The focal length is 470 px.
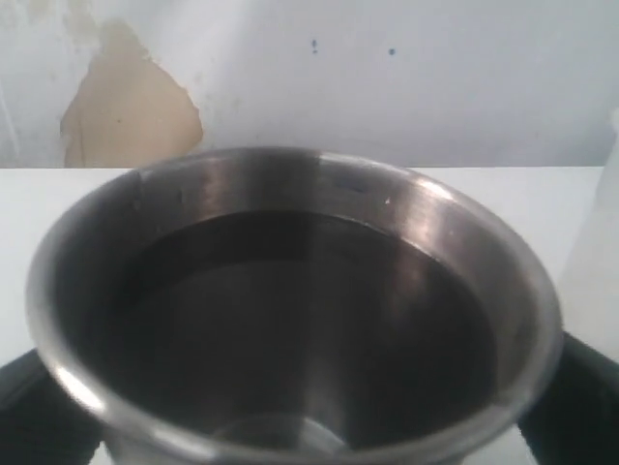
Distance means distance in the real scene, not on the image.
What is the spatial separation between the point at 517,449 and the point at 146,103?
1.210 ft

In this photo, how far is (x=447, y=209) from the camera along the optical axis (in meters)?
0.112

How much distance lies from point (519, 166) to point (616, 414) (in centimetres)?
48.5

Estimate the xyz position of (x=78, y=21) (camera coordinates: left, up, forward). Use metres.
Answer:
(0.181, 0.149, 0.378)

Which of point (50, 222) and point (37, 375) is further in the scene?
point (50, 222)

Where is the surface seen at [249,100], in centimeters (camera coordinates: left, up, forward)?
(5.4, 10.1, 43.0)

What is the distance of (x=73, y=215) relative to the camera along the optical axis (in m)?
0.090

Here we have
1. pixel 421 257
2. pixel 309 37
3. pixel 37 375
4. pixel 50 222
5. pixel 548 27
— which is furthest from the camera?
pixel 548 27

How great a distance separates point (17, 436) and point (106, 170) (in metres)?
0.329

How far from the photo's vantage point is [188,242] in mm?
122

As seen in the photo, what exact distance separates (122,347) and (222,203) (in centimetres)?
4.2

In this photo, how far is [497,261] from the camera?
0.099 meters

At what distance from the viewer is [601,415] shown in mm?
83

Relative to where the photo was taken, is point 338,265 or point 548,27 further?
point 548,27

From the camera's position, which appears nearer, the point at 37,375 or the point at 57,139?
the point at 37,375

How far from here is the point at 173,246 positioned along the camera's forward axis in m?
0.119

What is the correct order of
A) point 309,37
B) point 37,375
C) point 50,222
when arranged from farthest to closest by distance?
1. point 309,37
2. point 50,222
3. point 37,375

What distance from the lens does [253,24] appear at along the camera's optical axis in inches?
15.82

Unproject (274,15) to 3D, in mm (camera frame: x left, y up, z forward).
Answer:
(29, 164, 401)

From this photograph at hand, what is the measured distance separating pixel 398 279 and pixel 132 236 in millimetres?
66

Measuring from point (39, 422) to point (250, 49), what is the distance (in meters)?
0.371

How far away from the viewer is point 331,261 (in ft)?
0.434

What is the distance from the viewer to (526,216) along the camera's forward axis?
373 millimetres
